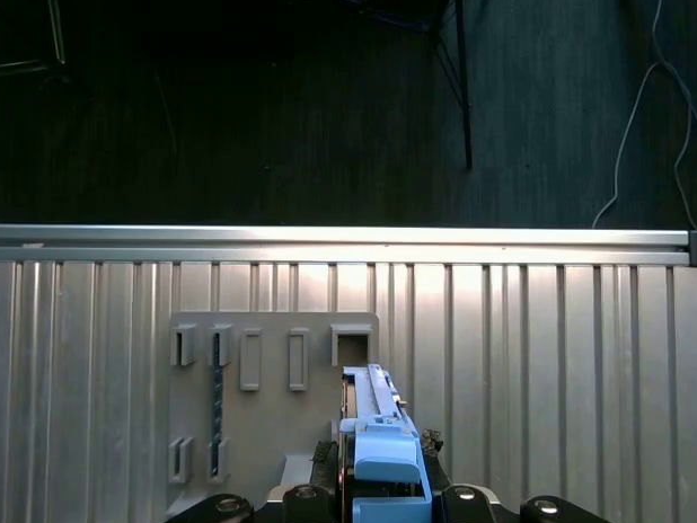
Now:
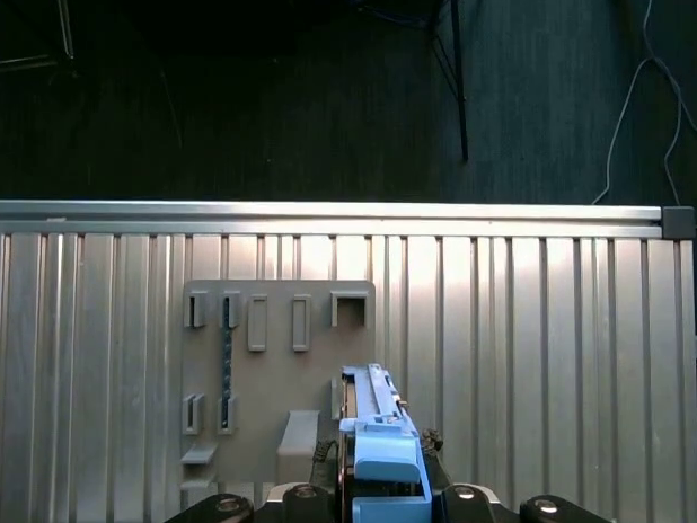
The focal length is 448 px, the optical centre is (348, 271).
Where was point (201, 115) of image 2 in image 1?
[197, 121]
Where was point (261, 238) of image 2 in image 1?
[254, 266]
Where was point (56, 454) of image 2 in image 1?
[31, 503]
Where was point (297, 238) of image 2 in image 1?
[294, 266]
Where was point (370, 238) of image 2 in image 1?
[373, 266]
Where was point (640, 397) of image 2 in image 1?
[665, 438]
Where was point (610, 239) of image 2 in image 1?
[633, 266]
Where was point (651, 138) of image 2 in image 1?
[660, 144]
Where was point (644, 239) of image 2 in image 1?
[670, 266]
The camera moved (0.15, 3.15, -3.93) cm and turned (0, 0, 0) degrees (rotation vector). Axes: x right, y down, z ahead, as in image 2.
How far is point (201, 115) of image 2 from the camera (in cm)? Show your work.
Same point in image 1: (197, 121)
Lens distortion: small
With the camera's turn undone = (197, 121) rotated by (0, 0, 0) degrees = (197, 121)
Shift in y = 121 − 115 = 6 px, too small to triangulate
Depth ≈ 130.9 cm
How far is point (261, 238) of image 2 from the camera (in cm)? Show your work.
Same point in image 1: (254, 266)
Lens distortion: small
With the camera's turn undone = (254, 266) rotated by (0, 0, 0) degrees = (254, 266)
Shift in y = 266 − 238 = 28 px
Pixels from centre = 266 − 271 = -5 px
Depth = (focal length × move down − pixels from centre × move ahead) ÷ shift = (448 × 3.15 − (-5) × (-3.93)) ÷ 28 = (1411.2 − 19.65) ÷ 28 = 1391.55 ÷ 28 = 49.7 cm
